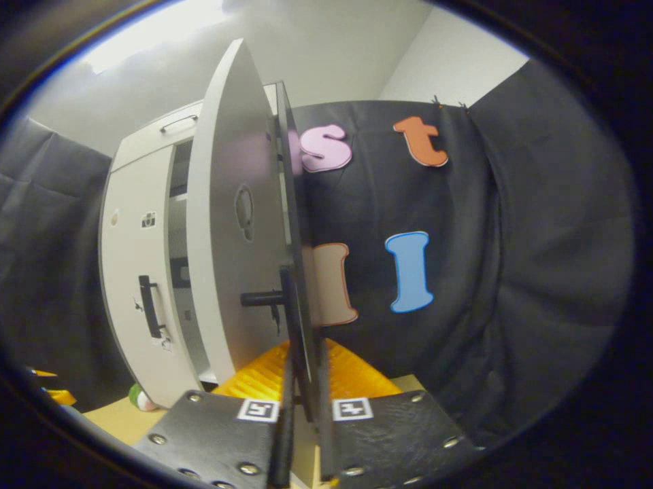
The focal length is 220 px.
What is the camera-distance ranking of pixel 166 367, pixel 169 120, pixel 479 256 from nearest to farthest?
pixel 166 367 → pixel 169 120 → pixel 479 256

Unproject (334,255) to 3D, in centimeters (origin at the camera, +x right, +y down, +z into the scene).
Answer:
(2.5, 3.7, 67.5)

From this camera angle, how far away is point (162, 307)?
0.987 ft

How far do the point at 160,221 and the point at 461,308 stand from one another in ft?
2.99

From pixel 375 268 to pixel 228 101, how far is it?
63.5 cm

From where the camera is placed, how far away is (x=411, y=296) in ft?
2.18

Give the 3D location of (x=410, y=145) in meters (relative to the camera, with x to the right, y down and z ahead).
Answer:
(0.318, -0.418, 0.690)

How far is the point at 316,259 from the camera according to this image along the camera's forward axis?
0.67 meters

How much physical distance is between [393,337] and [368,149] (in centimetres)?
75.6

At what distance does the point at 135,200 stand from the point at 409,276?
793 millimetres

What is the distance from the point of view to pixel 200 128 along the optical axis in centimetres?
10.0

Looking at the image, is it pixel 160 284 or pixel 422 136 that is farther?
pixel 422 136

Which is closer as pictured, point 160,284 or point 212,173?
point 212,173

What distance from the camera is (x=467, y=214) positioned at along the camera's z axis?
0.64 m

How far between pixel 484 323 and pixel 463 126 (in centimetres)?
90.3

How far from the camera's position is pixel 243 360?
99mm

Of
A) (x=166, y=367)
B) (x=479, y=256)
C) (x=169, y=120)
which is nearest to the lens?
(x=166, y=367)

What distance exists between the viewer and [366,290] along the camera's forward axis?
2.209 feet

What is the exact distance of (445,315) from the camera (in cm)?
65.1

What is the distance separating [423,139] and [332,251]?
1.969 feet

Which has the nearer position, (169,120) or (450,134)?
(169,120)

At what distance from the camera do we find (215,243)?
97mm

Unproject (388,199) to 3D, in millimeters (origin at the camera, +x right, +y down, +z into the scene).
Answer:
(205, -168, 680)
